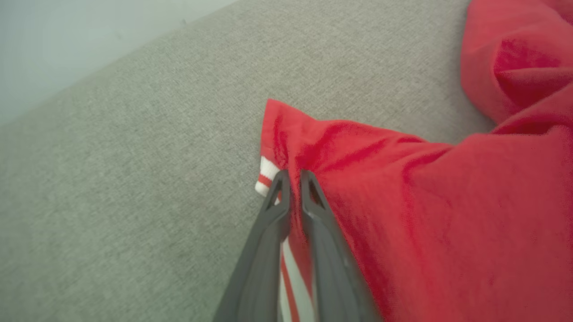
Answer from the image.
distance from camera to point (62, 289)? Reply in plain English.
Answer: 9.1 cm or so.
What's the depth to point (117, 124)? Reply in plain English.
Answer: Around 14.2 cm.
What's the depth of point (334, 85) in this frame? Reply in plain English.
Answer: Roughly 15.3 cm from the viewpoint.
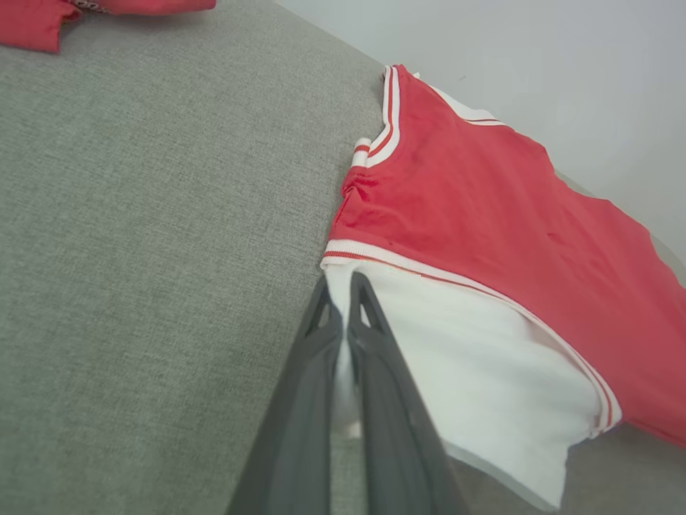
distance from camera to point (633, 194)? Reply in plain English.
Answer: 75.7 cm or so.
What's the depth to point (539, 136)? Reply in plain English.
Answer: Around 66.0 cm.
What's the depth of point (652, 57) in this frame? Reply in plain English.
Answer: Roughly 55.3 cm from the viewpoint.
